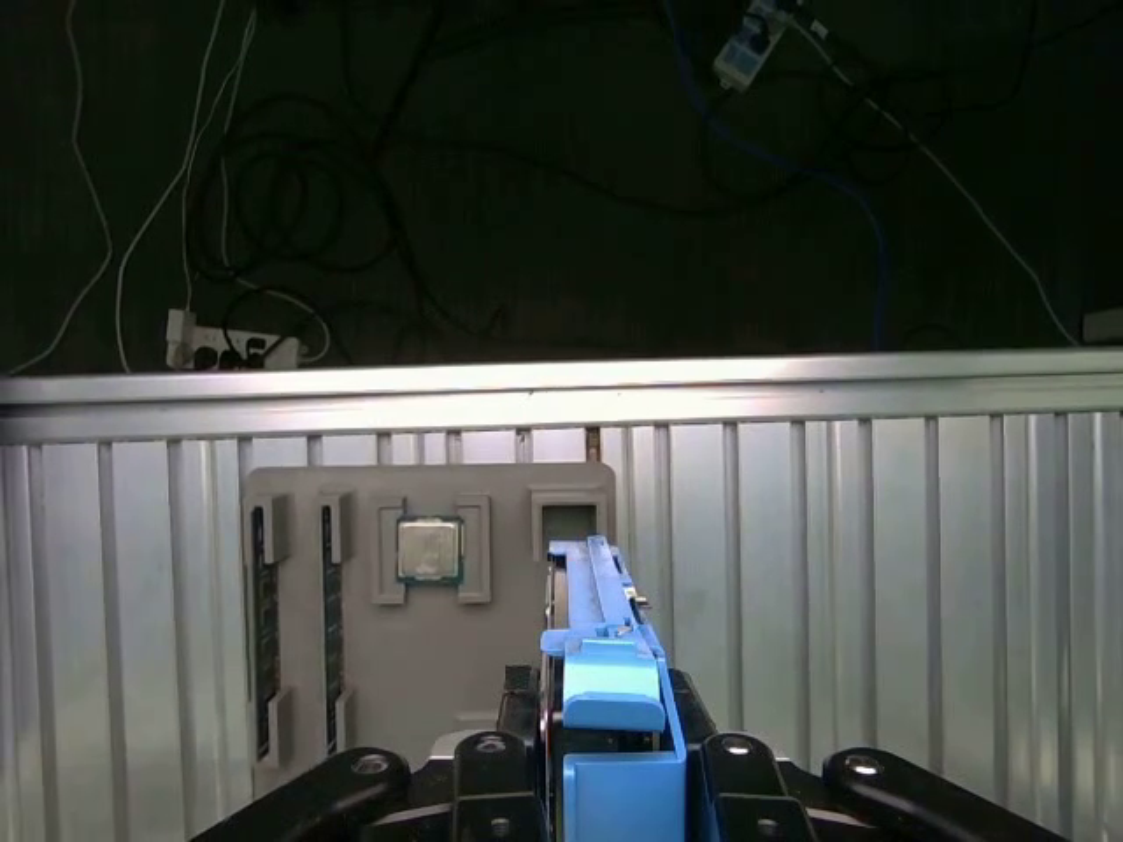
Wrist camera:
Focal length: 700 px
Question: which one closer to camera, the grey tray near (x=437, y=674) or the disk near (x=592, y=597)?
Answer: The disk

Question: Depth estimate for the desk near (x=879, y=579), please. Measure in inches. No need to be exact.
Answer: 16 inches

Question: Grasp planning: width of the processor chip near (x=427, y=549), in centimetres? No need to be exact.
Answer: 3 centimetres

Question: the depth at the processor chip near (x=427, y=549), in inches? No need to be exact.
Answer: 15 inches

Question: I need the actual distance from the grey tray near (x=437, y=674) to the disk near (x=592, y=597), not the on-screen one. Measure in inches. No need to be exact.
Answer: 10 inches

